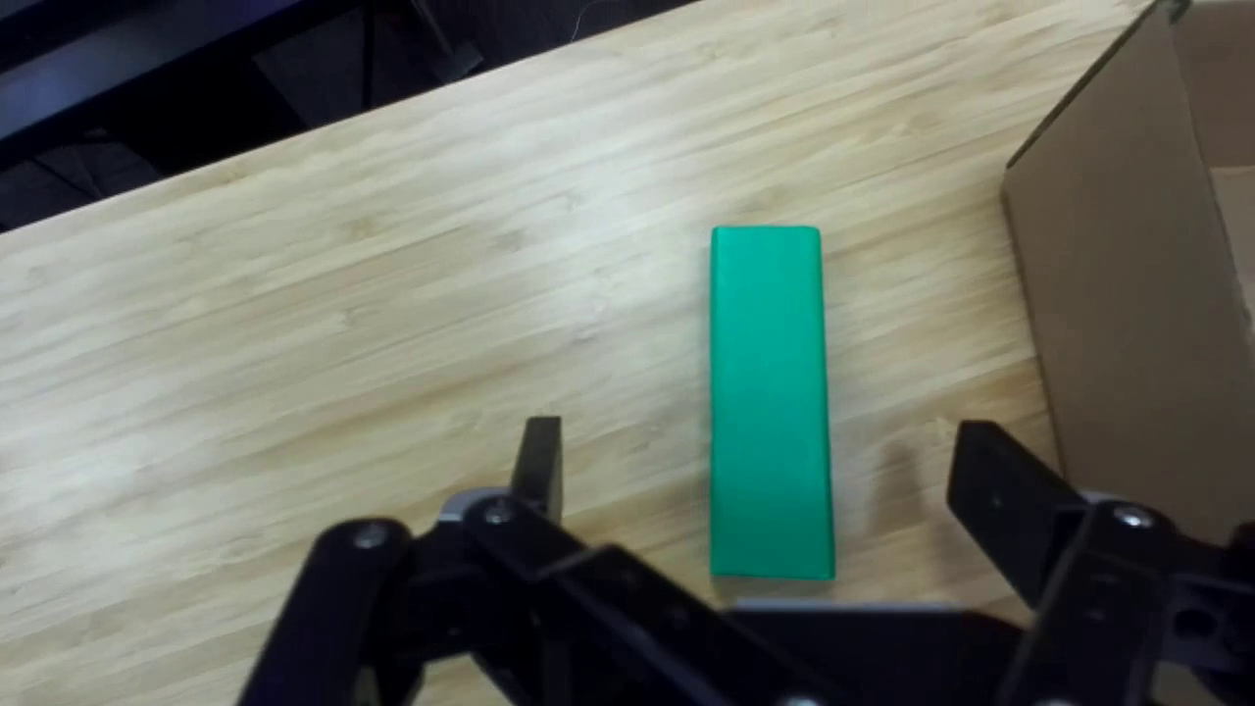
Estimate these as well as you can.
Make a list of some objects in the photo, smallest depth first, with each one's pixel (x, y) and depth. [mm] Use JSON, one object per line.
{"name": "brown cardboard box", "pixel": [1130, 208], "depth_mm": 154}
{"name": "green rectangular block", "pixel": [772, 515], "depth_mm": 174}

